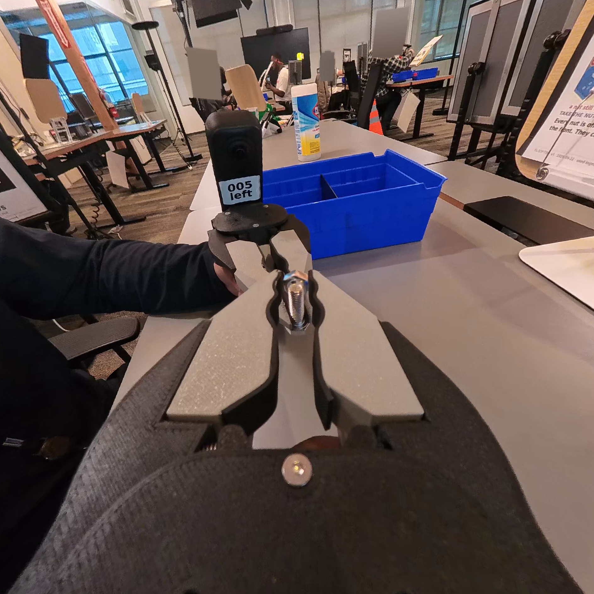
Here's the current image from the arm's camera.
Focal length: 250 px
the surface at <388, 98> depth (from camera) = 3735 mm.
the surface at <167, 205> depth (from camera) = 3115 mm.
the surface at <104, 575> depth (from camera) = 38 mm.
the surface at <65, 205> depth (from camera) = 1910 mm.
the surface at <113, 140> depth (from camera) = 3243 mm.
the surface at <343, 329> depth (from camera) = 91 mm.
